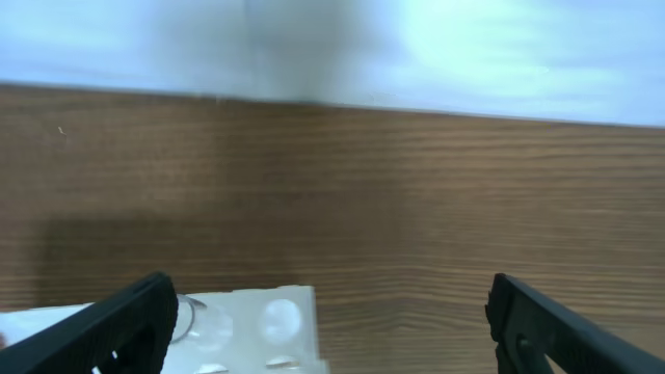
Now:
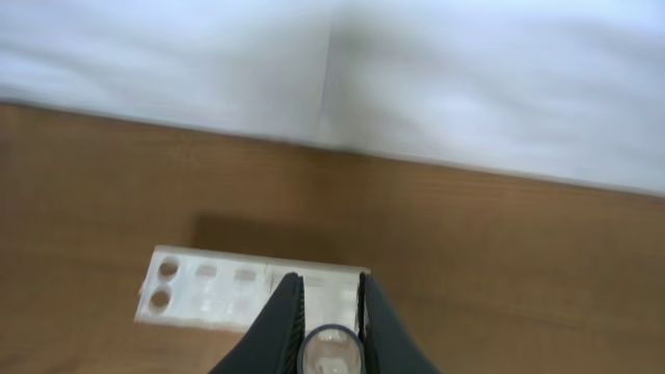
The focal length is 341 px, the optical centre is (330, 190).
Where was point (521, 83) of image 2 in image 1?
out of view
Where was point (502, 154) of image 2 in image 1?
[522, 91]
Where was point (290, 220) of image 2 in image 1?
[224, 213]
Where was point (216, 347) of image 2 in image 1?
out of view
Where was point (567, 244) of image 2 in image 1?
[608, 209]
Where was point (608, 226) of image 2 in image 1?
[655, 180]
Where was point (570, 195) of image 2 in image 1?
[605, 143]
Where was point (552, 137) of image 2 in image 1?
[601, 59]
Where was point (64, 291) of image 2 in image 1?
out of view
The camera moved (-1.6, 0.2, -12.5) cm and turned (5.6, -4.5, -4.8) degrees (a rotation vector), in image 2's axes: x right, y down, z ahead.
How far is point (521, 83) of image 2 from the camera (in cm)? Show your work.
Match in image 1: out of view, so can't triangulate
Depth ≈ 29.7 cm
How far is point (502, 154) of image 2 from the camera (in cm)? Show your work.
Match in image 1: (522, 91)
Lens distortion: small
With the camera's turn undone = (522, 91) rotated by (-5.6, 4.5, 4.8) degrees = (561, 140)
Disparity in x = 561 - 502 = 59 px
Pixels from centre = 561 - 330 = 231 px
Depth = (focal length × move right - pixels from centre × move ahead) / disparity = (341 × (-1.6) - 231 × (-12.5)) / 59 = (-545.6 - (-2887.5)) / 59 = 2341.9 / 59 = 39.7 cm
